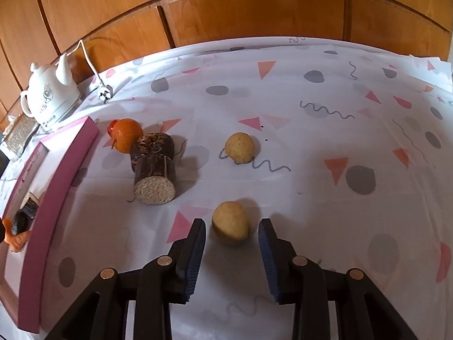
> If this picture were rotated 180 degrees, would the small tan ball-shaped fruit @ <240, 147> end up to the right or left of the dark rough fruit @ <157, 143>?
left
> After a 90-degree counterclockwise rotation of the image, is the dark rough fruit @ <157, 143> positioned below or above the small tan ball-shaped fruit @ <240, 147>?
below
